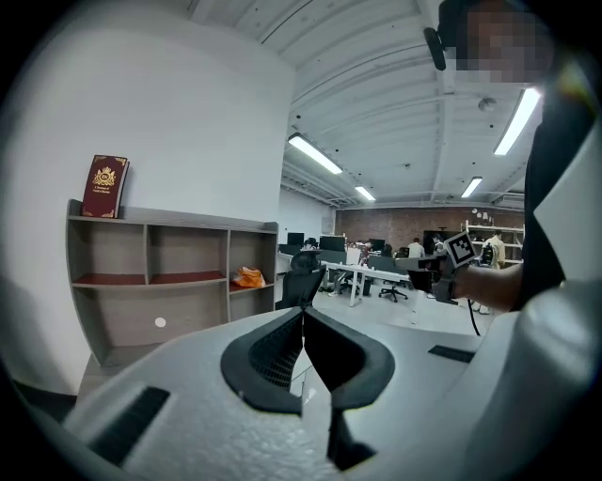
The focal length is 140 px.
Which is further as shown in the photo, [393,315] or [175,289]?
[393,315]

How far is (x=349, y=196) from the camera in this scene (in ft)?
14.62

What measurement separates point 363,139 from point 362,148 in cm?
26.5

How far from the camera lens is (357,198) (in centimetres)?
454.6

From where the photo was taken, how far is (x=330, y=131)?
1.91 metres

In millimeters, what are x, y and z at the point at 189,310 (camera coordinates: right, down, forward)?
(-528, 348, 530)

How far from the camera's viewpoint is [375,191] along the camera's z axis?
4101 mm

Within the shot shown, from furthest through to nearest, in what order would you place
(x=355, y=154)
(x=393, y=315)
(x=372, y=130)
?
(x=355, y=154)
(x=393, y=315)
(x=372, y=130)

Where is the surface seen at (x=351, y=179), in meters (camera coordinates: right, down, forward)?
(1.301, -1.494, 3.421)

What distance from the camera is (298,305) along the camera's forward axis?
1.25 meters

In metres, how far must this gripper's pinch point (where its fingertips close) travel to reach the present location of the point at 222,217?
0.67

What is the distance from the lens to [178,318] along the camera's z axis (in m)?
0.49

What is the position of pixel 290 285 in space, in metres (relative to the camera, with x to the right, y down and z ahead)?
(-0.080, 0.358, 1.032)

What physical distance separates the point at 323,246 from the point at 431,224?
384.7 centimetres

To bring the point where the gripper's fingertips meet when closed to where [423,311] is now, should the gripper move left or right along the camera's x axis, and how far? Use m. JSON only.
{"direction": "right", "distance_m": 2.406}

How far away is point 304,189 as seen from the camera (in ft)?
13.97

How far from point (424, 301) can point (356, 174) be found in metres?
3.46

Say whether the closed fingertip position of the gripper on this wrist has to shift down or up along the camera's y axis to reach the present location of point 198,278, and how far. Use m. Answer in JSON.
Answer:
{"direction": "down", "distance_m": 0.115}

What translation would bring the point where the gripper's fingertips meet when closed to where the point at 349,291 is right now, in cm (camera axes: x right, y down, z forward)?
(116.6, 126.5, 311.8)

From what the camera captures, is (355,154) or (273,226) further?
(355,154)

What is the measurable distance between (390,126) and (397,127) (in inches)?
3.98

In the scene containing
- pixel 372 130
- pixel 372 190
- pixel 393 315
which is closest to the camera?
pixel 372 130

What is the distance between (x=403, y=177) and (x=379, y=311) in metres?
3.12

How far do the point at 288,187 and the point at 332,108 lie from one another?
9.748 feet

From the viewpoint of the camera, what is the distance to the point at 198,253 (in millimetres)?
573

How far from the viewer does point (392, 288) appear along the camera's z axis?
292.4 cm

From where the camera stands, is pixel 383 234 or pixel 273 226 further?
pixel 383 234
